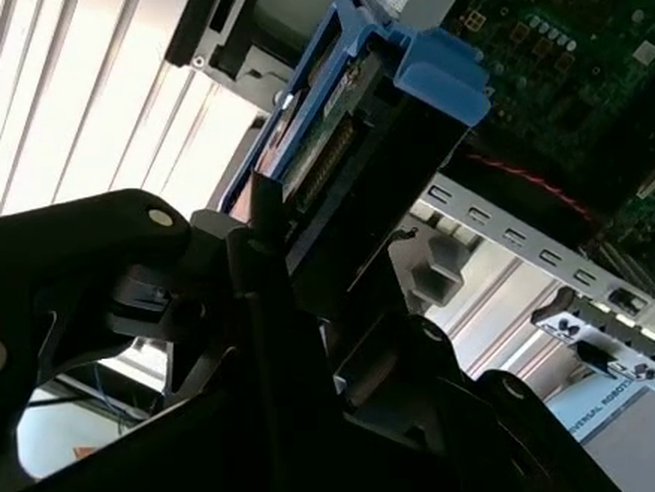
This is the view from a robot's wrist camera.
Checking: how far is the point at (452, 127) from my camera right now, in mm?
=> 127 mm
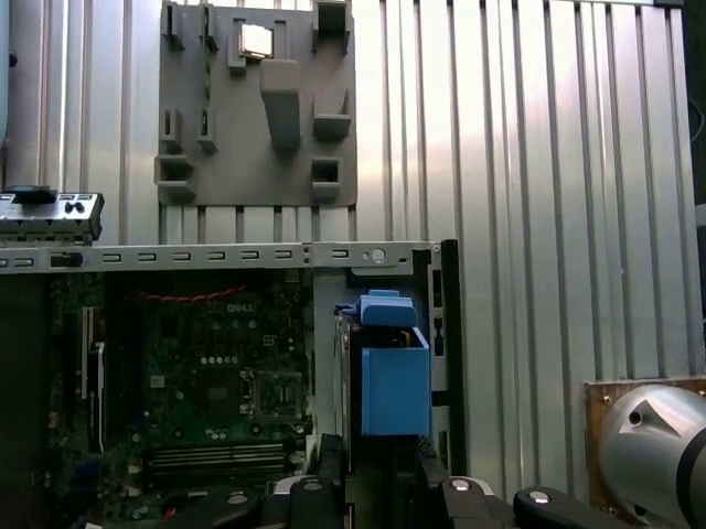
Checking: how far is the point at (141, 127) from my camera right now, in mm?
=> 454 mm
